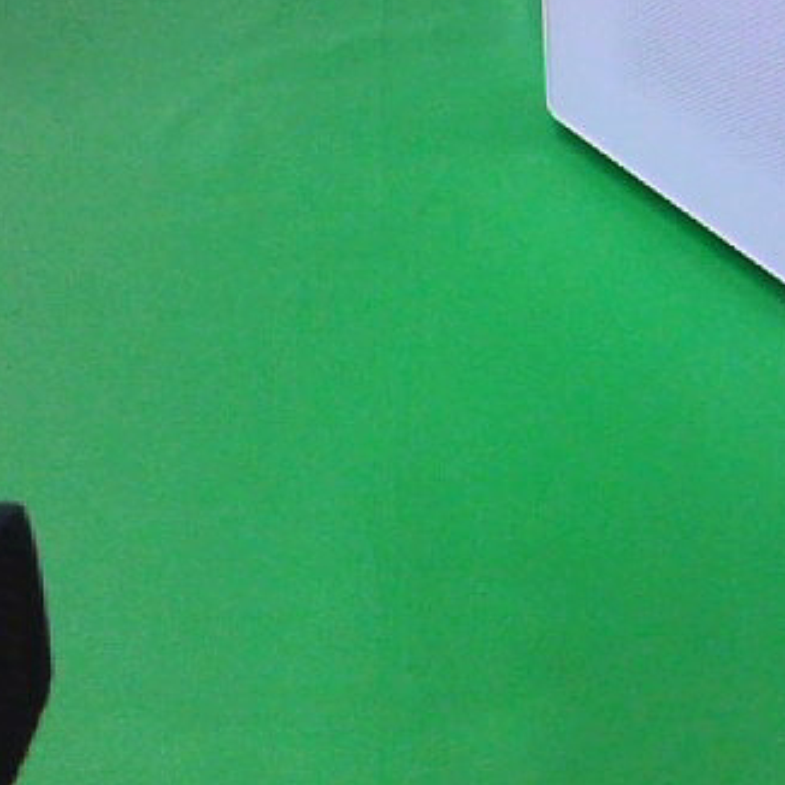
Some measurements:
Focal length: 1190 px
Estimate how far the green cloth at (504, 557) sits to the left or right of the gripper tips.
Left 3 millimetres
how far do the fingers have to go forward to get to the green cloth
(A) 899 millimetres
(B) 246 millimetres
(C) 129 millimetres
(D) 470 millimetres
B
